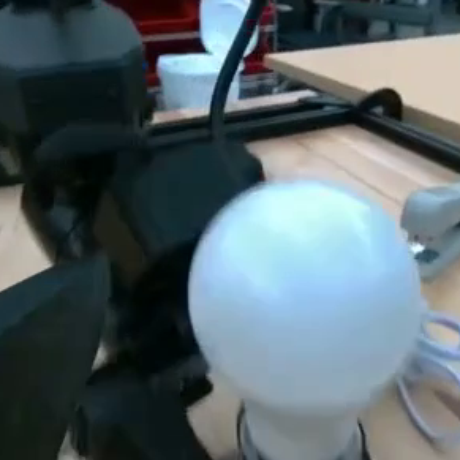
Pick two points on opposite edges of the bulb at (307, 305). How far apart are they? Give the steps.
Actual size ≈ 6.5 cm
Opposite edges: (250, 189), (359, 408)
Apparent size = √((359 − 250)² + (408 − 189)²) = 245 px
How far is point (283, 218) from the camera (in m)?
0.13
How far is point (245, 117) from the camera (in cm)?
64.9
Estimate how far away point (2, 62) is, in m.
0.17
